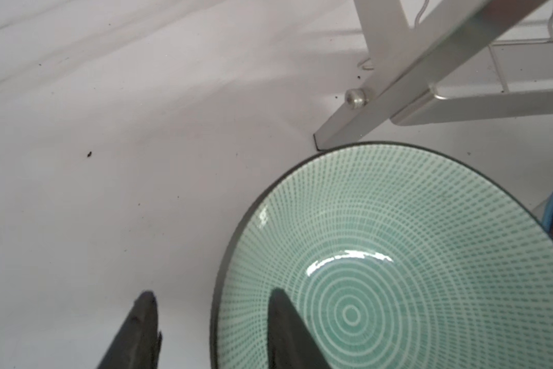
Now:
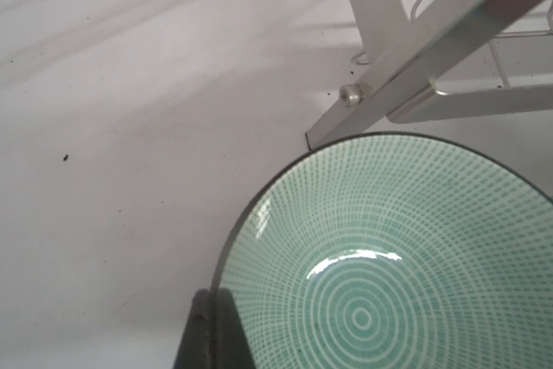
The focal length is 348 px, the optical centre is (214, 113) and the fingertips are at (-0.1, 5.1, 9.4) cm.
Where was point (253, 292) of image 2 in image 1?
[253, 280]
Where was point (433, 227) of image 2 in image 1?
[424, 236]
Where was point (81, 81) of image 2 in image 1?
[102, 83]
